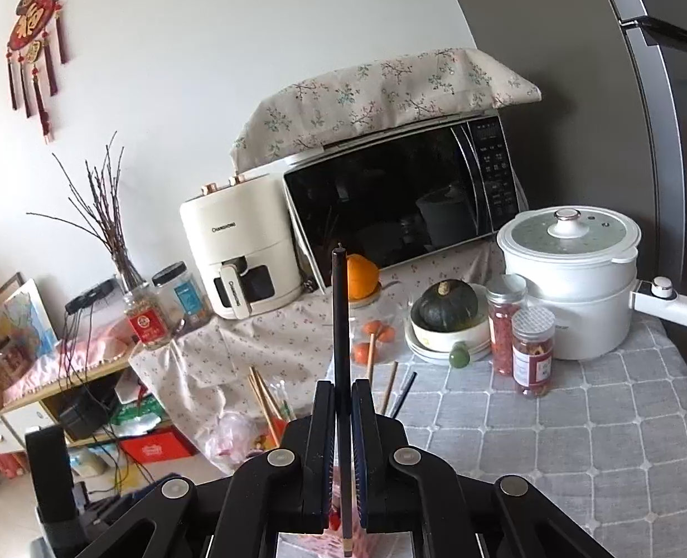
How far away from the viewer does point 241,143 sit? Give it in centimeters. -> About 51.5 centimeters
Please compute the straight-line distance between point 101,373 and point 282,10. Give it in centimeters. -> About 110.7 centimeters
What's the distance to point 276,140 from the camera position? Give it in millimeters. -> About 531 millimeters
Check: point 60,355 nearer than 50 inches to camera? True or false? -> True
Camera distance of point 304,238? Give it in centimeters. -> About 64.9 centimeters
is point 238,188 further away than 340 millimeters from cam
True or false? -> True
